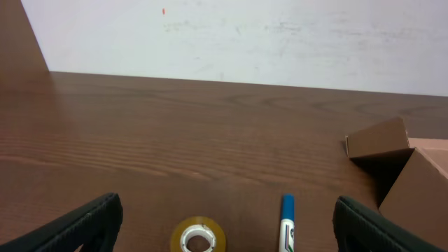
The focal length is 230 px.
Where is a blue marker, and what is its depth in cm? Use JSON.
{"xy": [287, 223], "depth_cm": 24.8}
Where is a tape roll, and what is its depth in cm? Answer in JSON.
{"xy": [199, 226], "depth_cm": 23.9}
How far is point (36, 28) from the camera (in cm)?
57.8
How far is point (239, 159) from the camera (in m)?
0.355
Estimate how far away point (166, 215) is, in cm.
27.0
